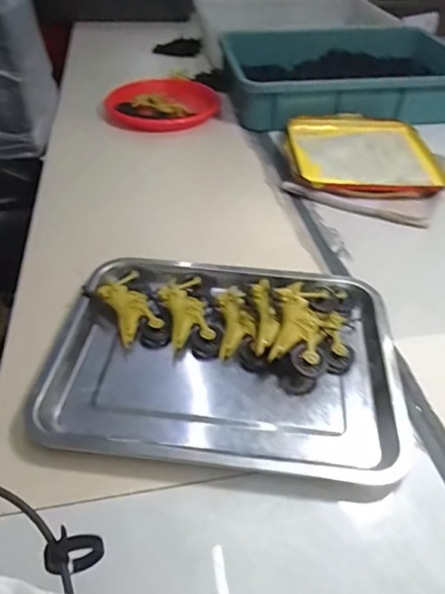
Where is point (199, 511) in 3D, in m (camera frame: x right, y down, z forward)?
(-0.019, 0.176, 0.371)

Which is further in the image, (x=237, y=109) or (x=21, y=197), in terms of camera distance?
(x=237, y=109)

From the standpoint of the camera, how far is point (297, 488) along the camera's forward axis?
0.388 metres

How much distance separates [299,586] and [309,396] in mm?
170

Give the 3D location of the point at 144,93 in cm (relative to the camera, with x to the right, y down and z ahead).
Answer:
(-16.5, -43.2, 95.8)

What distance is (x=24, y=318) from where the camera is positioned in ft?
1.847

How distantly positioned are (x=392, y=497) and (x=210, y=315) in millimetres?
261

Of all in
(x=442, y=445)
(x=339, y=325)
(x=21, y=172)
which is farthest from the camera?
(x=21, y=172)

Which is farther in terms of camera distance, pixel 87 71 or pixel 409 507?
pixel 87 71

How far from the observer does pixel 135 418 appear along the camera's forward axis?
1.438 ft

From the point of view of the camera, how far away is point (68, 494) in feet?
1.254

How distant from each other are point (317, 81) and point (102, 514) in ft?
2.792

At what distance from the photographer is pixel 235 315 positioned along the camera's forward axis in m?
0.506

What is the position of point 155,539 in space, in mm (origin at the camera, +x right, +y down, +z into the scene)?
(-53, 191, 356)

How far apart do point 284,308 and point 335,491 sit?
0.185 m

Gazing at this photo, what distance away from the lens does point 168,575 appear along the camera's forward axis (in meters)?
0.341

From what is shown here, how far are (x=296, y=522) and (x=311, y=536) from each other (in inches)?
0.60

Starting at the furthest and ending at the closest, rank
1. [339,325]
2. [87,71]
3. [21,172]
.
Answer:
[87,71] → [21,172] → [339,325]

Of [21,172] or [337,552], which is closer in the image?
[337,552]

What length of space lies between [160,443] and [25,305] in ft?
0.875

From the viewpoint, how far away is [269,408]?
0.452 m

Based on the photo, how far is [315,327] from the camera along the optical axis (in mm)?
476

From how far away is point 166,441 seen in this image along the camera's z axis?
420 millimetres
